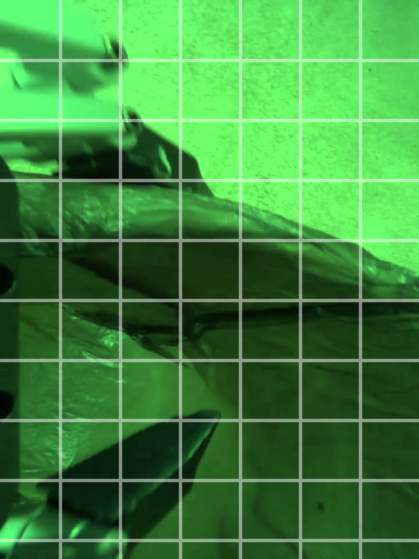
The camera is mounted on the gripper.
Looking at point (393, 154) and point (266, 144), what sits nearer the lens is point (266, 144).
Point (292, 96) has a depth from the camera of 38 cm.
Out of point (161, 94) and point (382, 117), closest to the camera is point (161, 94).
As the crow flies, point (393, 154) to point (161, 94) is 28 cm.
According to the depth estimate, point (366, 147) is 42 cm from the camera.
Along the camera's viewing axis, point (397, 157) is 44 cm out.
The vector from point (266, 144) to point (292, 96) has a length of 8 cm.
